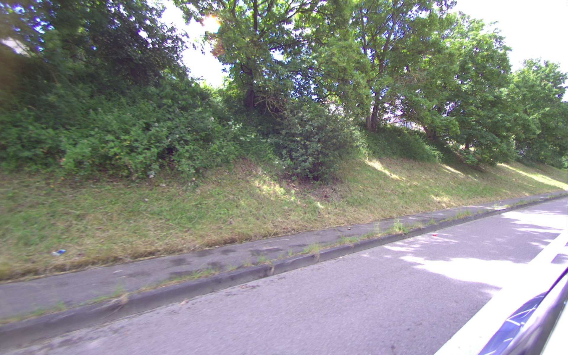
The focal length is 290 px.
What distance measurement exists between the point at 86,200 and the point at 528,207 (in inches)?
693

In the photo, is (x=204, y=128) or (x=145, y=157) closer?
(x=145, y=157)

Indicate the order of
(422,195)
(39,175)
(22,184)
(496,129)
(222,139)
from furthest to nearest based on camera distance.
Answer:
(496,129), (422,195), (222,139), (39,175), (22,184)

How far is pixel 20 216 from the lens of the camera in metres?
4.83

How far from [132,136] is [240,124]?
482 cm

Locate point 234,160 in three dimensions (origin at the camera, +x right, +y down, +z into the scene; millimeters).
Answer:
(-1542, -441, 9881)

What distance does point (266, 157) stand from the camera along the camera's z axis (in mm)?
10863

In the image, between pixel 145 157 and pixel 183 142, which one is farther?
pixel 183 142

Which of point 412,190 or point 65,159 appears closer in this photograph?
point 65,159

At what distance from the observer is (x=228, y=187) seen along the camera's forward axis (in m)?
8.25

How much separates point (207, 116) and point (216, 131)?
1444mm

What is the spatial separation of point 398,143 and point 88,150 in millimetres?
17730

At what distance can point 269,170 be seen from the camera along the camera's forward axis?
33.6 feet

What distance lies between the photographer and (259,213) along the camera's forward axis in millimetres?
7256

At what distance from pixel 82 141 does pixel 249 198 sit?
393 centimetres

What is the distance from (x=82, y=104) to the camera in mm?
7414

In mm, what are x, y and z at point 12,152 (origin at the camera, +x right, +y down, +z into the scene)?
(-5390, -421, 5906)

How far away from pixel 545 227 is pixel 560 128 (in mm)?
45291

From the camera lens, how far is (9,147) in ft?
20.0

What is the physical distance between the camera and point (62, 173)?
20.7 ft

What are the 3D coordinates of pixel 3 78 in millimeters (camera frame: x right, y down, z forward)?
(-7627, -2535, 8097)

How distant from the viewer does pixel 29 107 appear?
23.8 ft

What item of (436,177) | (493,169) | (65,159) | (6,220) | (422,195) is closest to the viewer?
(6,220)
